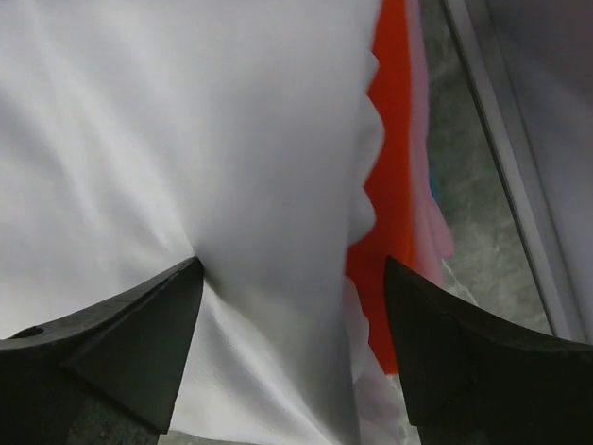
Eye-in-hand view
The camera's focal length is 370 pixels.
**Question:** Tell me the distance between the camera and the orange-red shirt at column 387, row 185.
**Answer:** It's 14.9 centimetres away.

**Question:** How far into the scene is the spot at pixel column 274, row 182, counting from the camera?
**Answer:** I'd estimate 13.3 centimetres.

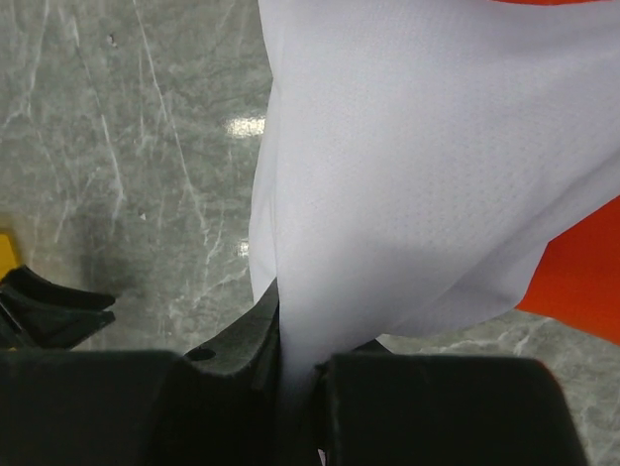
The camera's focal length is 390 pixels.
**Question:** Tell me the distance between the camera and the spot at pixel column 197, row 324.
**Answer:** It's 49.1 centimetres away.

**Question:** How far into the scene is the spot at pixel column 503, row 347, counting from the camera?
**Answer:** I'd estimate 33.4 centimetres.

